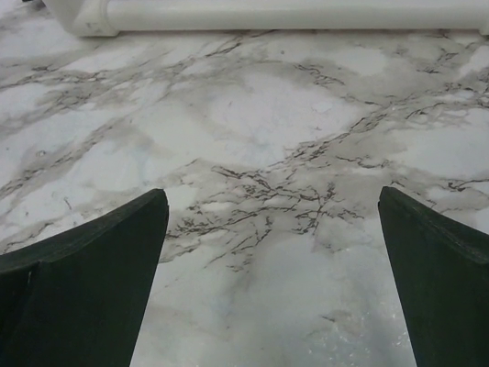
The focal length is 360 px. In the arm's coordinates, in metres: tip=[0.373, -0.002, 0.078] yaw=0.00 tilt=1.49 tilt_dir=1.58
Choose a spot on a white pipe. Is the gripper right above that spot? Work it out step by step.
White pipe: pixel (303, 13)
Going straight down, the gripper lands at: (286, 251)
Offset right in the image ~ 0.018 m
Offset up in the image ~ 0.178 m
Image right, in the arm's axes = (cos(yaw), sin(yaw)) = (cos(0.00), sin(0.00)) = (1.000, 0.000)
Image up, in the arm's axes = (-sin(yaw), cos(yaw)) = (0.000, 1.000)
Move = offset right * image right + offset up * image up = 0.018 * (1.000, 0.000) + 0.178 * (0.000, 1.000) = (0.018, 0.178) m
Target = tip + move = (0.373, -0.002) + (0.018, 0.178) = (0.391, 0.176) m
Distance to move = sqrt(0.018**2 + 0.178**2) = 0.179 m
Lined up (within 0.02 m)? 0.179 >= 0.02, so no
